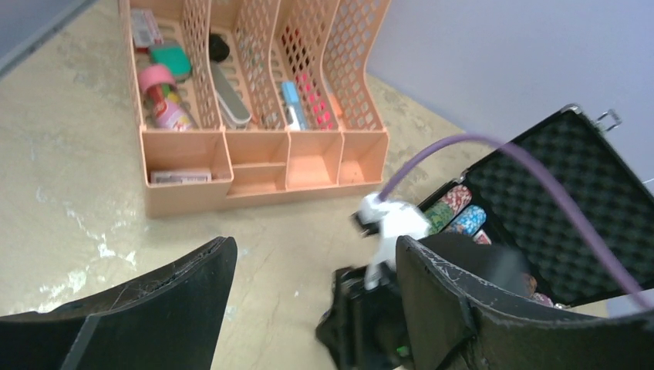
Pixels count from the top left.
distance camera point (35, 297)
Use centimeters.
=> roughly 30.8 centimeters
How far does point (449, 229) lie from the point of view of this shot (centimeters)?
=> roughly 54.2 centimeters
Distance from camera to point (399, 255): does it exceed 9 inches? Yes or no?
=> no
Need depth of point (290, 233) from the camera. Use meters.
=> roughly 0.454 meters
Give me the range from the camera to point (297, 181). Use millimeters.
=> roughly 464 millimeters
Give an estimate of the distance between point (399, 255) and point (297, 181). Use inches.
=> roughly 13.2 inches
